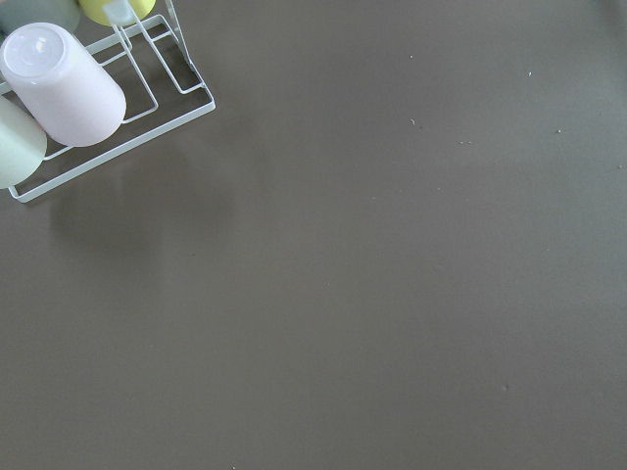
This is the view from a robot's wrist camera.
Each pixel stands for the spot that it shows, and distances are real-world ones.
The segment joining the point at column 442, row 233 and the point at column 443, row 65 has a length of 8 inches.
The depth at the point at column 475, row 279 is 19 inches.
A string stretched from the point at column 585, row 247 to the point at column 343, row 54 would measure 14 inches.
The depth of the point at column 585, row 247 is 20 inches.
The distance of the point at column 601, row 316 from the point at column 169, row 134 is about 20 inches.
